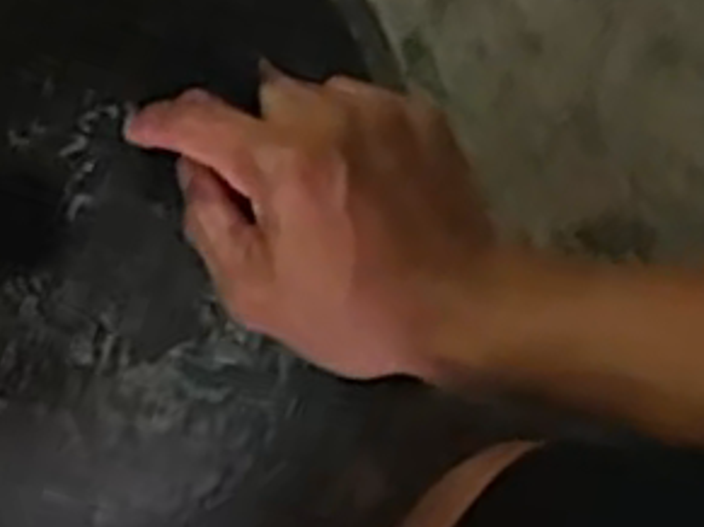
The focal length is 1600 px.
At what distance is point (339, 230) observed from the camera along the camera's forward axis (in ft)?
1.791

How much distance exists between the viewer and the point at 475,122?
89.2 centimetres

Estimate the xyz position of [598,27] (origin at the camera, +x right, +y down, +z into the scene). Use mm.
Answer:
(134, -130, 905)

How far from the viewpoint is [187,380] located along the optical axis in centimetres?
76.0

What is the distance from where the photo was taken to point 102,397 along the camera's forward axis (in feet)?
2.486

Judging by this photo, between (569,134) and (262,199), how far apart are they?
375 mm

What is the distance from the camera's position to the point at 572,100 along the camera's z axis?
89.5cm

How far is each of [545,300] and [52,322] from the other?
308mm

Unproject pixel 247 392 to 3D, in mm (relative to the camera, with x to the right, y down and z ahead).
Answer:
(-49, 61, 758)

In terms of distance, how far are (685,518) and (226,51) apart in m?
0.349

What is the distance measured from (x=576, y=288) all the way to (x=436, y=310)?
0.046 metres

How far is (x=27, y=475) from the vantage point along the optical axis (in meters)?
0.740

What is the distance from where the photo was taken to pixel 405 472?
32.65 inches

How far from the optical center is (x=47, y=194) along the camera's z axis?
0.789 m

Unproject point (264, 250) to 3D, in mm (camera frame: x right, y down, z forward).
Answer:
(-30, -5, 561)

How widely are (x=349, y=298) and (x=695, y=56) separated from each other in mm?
428

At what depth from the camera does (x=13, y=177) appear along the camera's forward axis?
0.785 meters
